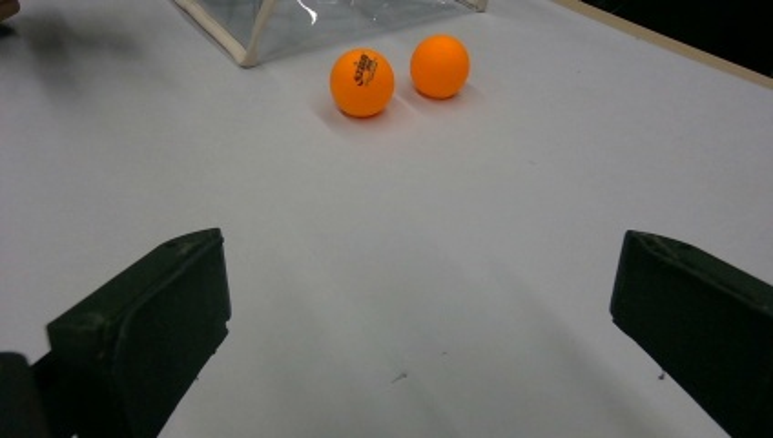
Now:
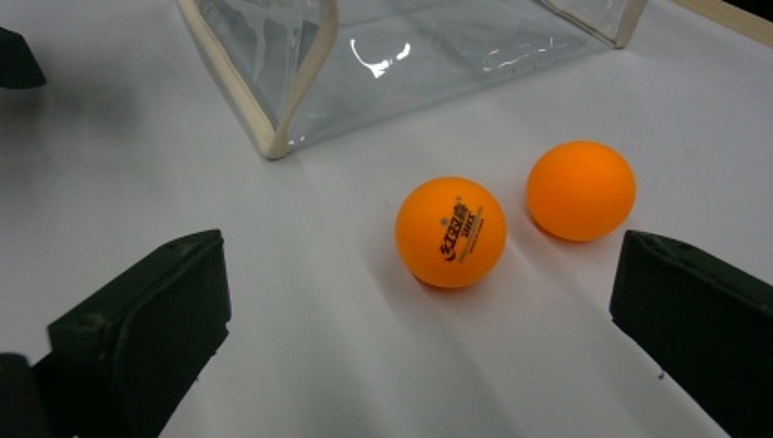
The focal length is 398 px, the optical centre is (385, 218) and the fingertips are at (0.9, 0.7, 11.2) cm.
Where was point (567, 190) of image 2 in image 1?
[429, 60]
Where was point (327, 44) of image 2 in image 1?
out of view
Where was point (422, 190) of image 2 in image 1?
[343, 56]
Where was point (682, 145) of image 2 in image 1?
[514, 60]
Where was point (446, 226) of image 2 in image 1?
[356, 65]
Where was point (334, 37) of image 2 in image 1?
out of view
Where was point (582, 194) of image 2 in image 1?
[437, 61]
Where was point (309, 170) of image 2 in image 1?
[272, 73]
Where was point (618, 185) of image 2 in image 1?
[459, 59]
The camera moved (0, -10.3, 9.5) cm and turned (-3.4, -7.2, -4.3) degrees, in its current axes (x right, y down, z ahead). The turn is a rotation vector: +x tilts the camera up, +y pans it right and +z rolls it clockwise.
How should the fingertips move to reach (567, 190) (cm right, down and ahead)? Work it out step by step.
Match in image 1: (429, 60)
Lens distortion: small
Without the rotation = (429, 60) rotated by (3.4, 7.2, 4.3) degrees = (496, 34)
Parallax in y = 34 - 190 = -156 px
Pixels from centre = 34 - 218 = -184 px
Depth = (focal length * move down - pixels from centre * move ahead) / parallax = (398 * (-10.3) - (-184) * 9.5) / (-156) = (-4099.4 - (-1748)) / (-156) = -2351.4 / (-156) = 15.1 cm
Right of the camera = (x - centre x) * depth / focal length = (567 - 385) * 15.1 / 398 = 6.9 cm
Down from the camera = (y - centre y) * depth / focal length = (190 - 218) * 15.1 / 398 = -1.1 cm
From the fingertips = (right, down, depth) - fingertips = (6.9, -1.1, 15.1) - (0.9, 0.7, 11.2) = (6.0, -1.8, 3.9) cm
Would the fingertips close on that exact spot? no
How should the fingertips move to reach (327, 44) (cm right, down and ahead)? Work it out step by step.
Match in image 1: out of view, so can't triangulate
Depth by eye ≈ 15.7 cm
Right of the camera = (x - centre x) * depth / focal length = (327 - 385) * 15.7 / 398 = -2.3 cm
Down from the camera = (y - centre y) * depth / focal length = (44 - 218) * 15.7 / 398 = -6.9 cm
From the fingertips = (right, down, depth) - fingertips = (-2.3, -6.9, 15.7) - (0.9, 0.7, 11.2) = (-3.2, -7.6, 4.5) cm
Would the fingertips close on that exact spot? no
